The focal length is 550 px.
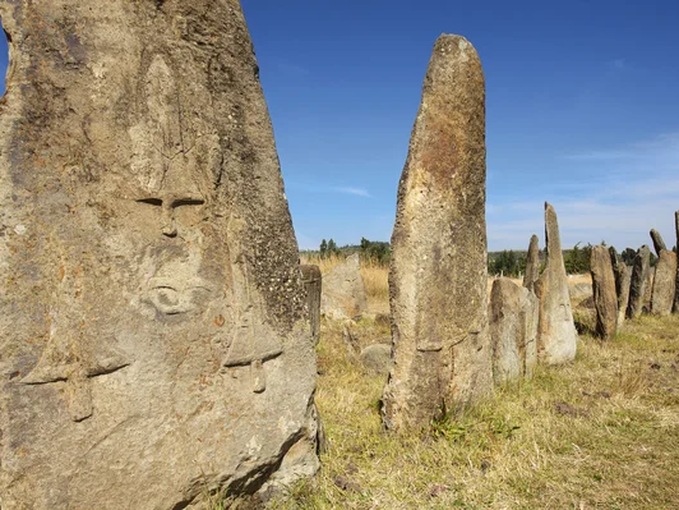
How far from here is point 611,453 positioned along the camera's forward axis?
3.71m

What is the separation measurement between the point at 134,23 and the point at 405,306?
2411mm

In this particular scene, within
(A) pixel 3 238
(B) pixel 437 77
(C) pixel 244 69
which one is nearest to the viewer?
(A) pixel 3 238

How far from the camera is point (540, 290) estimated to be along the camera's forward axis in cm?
659

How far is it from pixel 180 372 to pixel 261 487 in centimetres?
83

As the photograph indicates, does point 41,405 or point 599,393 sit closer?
point 41,405

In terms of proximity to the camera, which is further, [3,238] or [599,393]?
[599,393]

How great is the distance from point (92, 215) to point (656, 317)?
10712 mm

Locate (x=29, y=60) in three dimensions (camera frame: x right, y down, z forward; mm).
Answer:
(-1389, -871, 2468)

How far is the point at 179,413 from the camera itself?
2.74 metres

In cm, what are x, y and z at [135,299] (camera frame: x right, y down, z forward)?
(-99, 22, 267)

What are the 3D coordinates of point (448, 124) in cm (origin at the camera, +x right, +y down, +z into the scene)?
(80, -96, 402)

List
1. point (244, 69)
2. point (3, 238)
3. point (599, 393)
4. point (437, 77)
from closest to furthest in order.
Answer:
point (3, 238)
point (244, 69)
point (437, 77)
point (599, 393)

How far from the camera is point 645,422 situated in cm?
430

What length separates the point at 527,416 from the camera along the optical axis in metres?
4.24

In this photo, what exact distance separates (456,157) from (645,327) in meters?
7.00

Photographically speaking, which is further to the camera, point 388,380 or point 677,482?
point 388,380

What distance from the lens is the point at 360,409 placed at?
4580mm

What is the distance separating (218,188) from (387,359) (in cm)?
359

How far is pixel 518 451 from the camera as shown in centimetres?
364

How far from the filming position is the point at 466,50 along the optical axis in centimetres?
411

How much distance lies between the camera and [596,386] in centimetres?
535

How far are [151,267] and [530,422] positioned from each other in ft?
9.70
